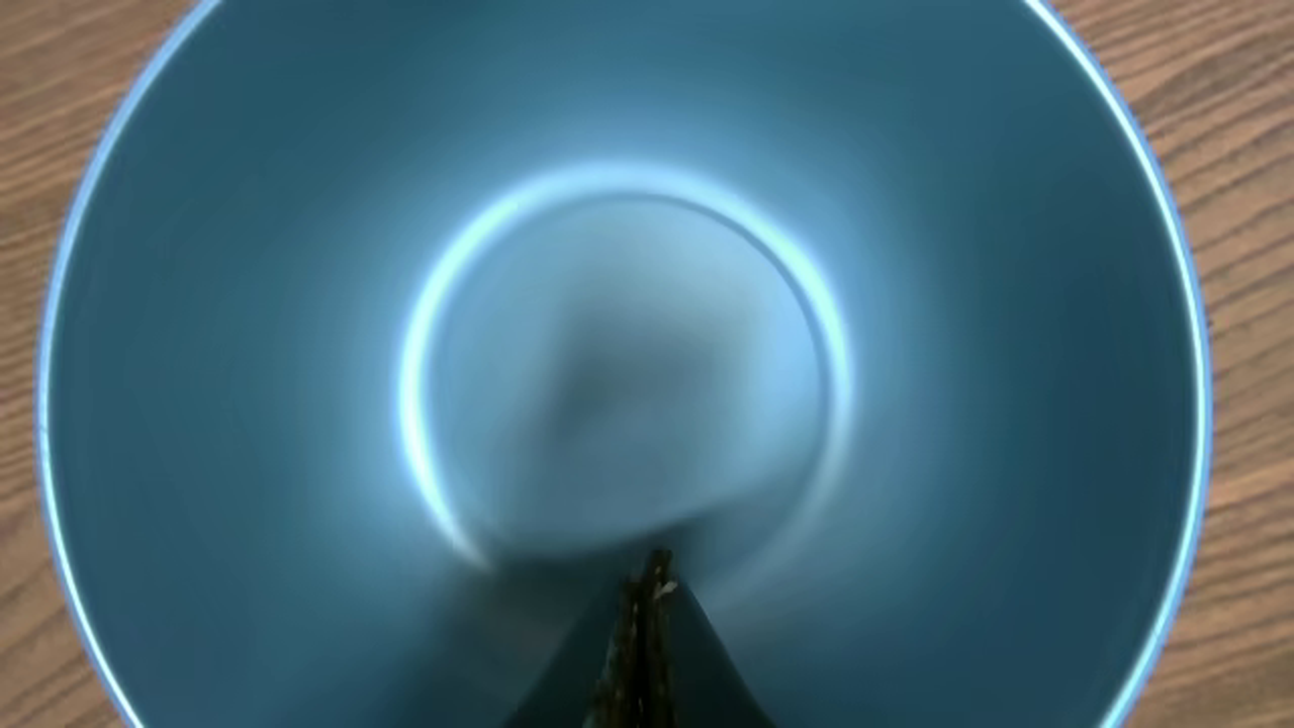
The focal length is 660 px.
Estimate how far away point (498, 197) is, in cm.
15.0
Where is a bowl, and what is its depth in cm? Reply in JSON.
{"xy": [559, 284], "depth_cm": 15.6}
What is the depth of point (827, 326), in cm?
15.2
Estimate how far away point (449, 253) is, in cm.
15.2
